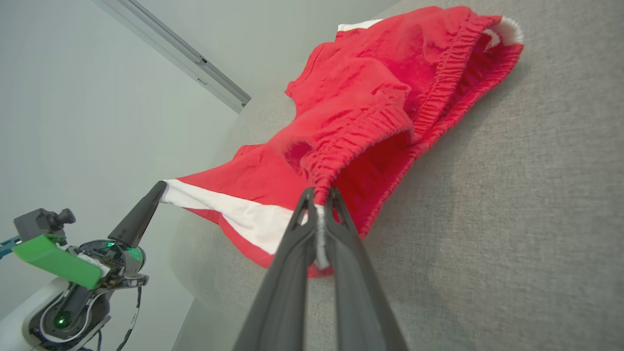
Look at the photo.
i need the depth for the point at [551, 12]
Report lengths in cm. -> 15.9 cm
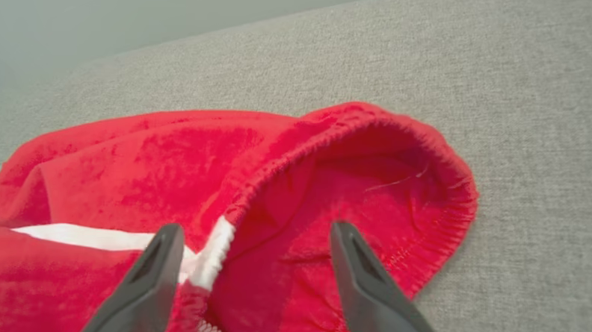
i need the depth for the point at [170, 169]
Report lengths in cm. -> 17.0 cm
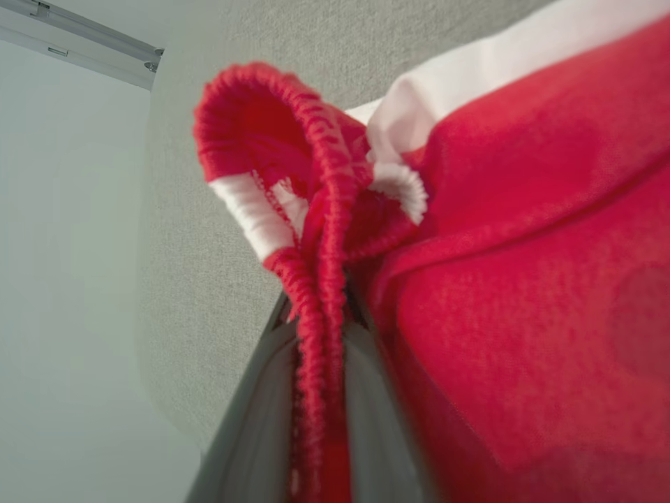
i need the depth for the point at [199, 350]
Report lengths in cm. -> 28.4 cm
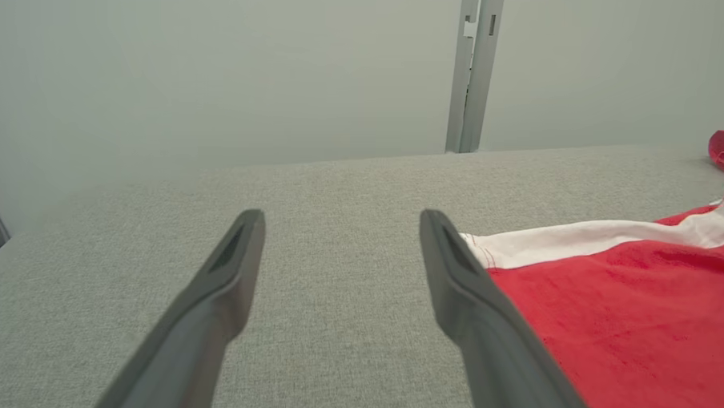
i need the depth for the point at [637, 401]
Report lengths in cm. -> 20.5 cm
